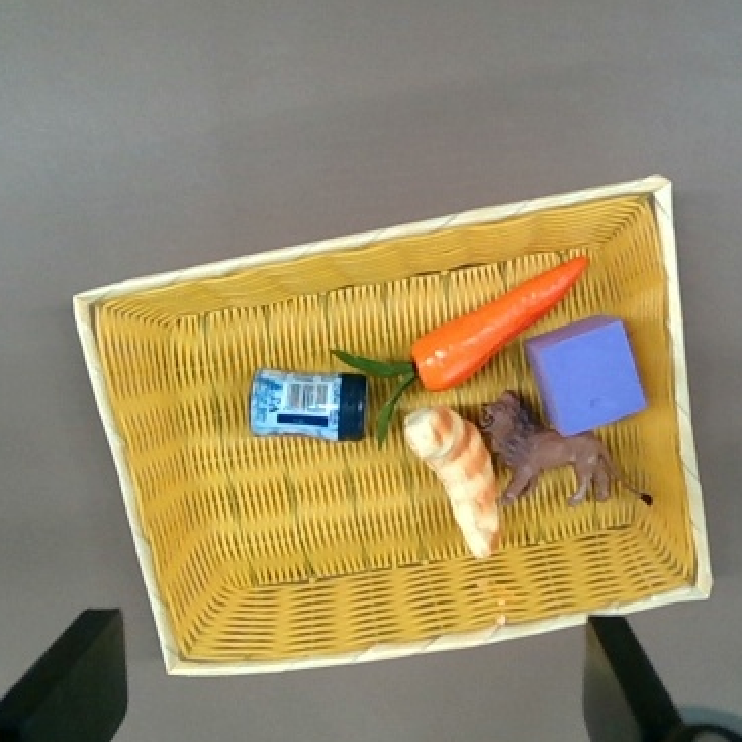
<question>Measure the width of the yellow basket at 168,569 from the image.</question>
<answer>38.4 cm.</answer>
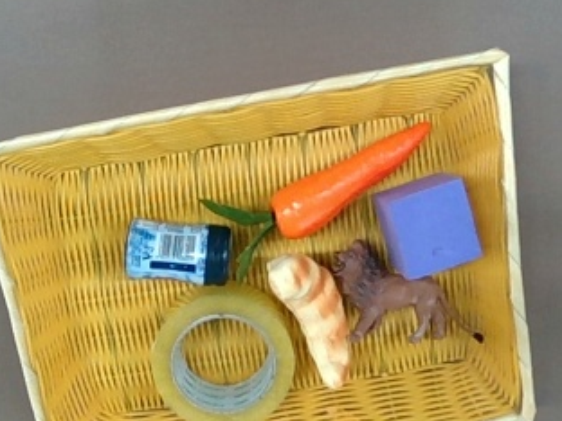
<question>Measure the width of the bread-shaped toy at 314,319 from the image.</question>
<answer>3.9 cm.</answer>
